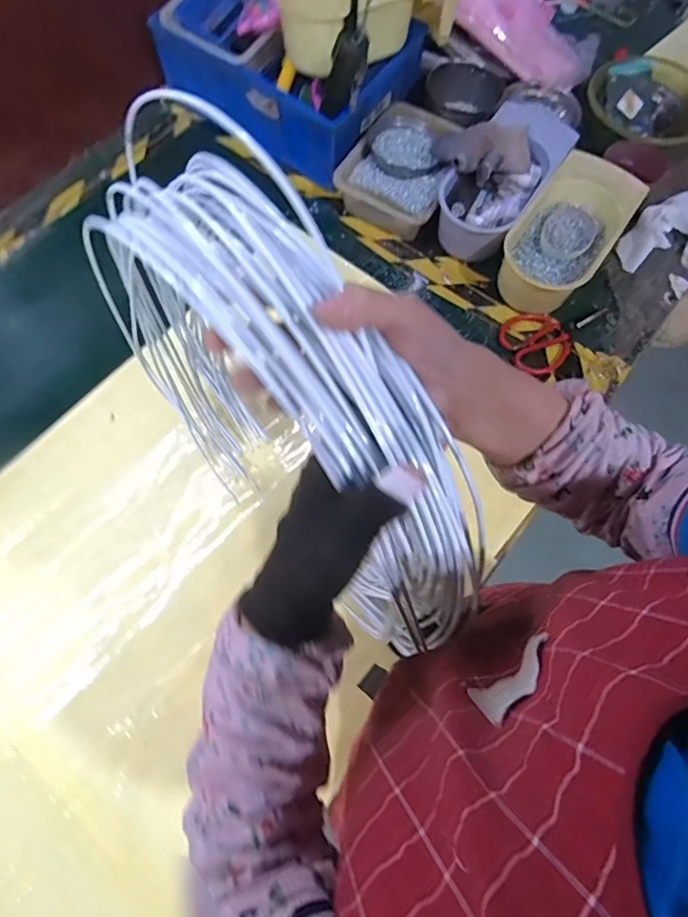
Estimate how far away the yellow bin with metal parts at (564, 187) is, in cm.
81.6
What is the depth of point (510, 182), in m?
0.803
